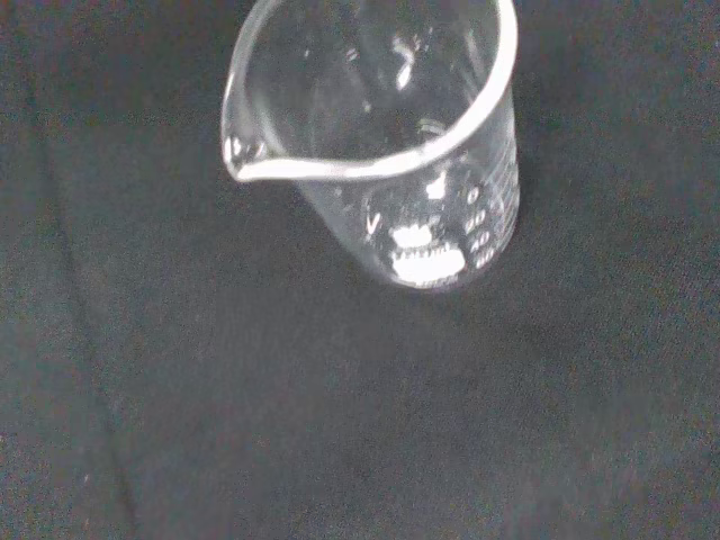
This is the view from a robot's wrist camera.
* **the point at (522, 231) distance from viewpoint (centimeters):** 19.7
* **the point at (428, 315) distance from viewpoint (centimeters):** 19.5
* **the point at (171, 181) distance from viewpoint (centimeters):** 23.2
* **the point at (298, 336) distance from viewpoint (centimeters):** 20.3
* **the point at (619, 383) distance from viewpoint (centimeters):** 17.8
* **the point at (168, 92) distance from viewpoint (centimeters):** 24.4
